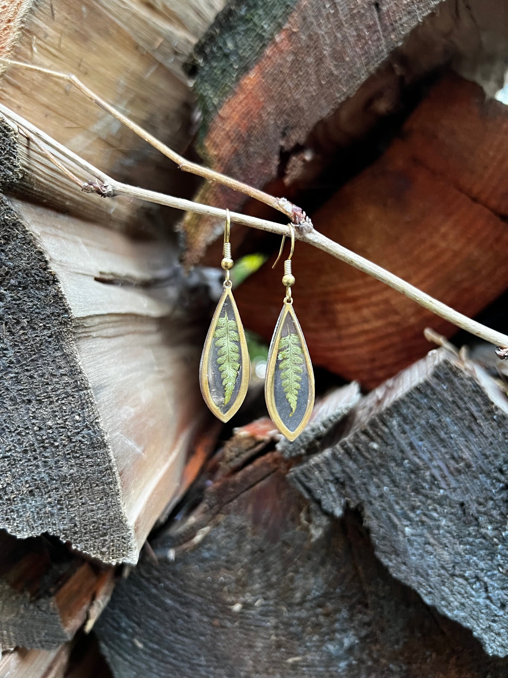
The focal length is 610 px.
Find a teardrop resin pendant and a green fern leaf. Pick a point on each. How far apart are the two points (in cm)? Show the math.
Teardrop resin pendant: at (225, 360), depth ≈ 15.9 cm
Green fern leaf: at (227, 353), depth ≈ 15.9 cm
Difference across the image ≈ 0.2 cm
Depth difference = 15.9 - 15.9 = 0.0 cm
Straight-line distance = sqrt(difference across the image^2 + depth difference^2) = sqrt(0.2^2 + 0.0^2) = 0.2 cm
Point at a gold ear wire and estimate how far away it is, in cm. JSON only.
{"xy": [227, 250], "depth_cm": 15.2}
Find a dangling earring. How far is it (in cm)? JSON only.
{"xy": [289, 366], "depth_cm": 16.1}
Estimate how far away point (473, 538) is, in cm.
15.5
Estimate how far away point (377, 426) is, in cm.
15.5
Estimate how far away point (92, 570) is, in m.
0.179
